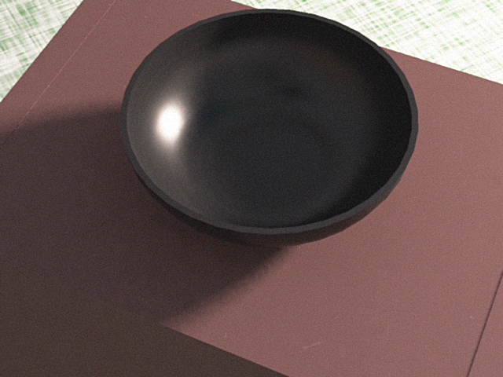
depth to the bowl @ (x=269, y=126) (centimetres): 48.6
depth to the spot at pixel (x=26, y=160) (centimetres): 47.8
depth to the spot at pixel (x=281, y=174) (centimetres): 46.8
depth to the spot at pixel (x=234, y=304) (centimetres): 42.9
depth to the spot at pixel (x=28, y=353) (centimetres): 52.7
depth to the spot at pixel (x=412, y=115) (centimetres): 43.9
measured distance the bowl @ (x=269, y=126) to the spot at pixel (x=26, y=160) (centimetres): 12.4
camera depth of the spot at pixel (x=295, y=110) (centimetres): 49.2
